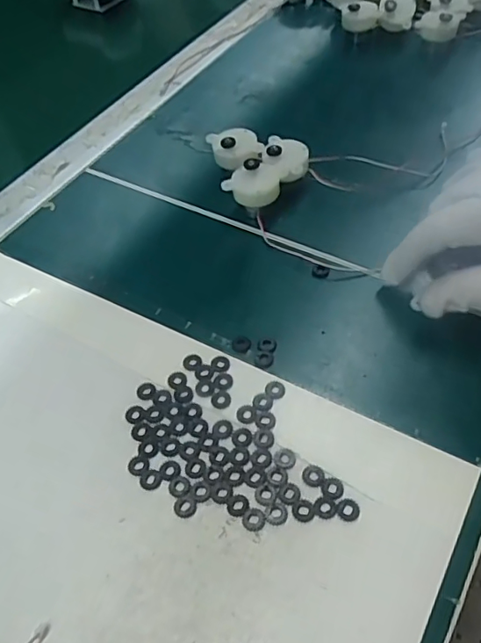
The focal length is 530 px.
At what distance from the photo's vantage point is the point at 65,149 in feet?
1.44

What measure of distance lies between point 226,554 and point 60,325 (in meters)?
0.17

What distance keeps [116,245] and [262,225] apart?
101 millimetres

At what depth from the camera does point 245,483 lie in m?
0.25

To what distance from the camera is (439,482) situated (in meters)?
0.25

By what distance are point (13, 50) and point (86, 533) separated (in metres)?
0.76

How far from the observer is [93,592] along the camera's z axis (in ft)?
0.76

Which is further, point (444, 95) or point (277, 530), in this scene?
point (444, 95)

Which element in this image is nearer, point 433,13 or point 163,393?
point 163,393

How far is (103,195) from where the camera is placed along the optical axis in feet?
1.34

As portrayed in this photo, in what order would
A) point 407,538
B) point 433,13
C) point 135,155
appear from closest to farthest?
point 407,538, point 135,155, point 433,13

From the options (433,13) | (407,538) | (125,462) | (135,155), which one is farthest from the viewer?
(433,13)

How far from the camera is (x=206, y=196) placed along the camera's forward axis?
0.39 metres

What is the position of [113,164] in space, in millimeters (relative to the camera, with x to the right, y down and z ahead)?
(-99, -121, 424)

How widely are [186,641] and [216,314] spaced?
0.18 m

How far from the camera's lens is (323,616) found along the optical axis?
8.46 inches

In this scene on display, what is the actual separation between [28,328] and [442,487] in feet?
0.83

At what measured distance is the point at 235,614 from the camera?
0.714 feet

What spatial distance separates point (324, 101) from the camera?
464 mm

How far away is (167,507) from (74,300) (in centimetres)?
15.3

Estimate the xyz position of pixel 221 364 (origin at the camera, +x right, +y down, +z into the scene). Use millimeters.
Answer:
(-11, 24, 300)

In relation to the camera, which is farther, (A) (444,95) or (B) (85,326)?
(A) (444,95)

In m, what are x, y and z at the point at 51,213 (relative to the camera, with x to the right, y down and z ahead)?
(-0.138, -0.078, 0.397)
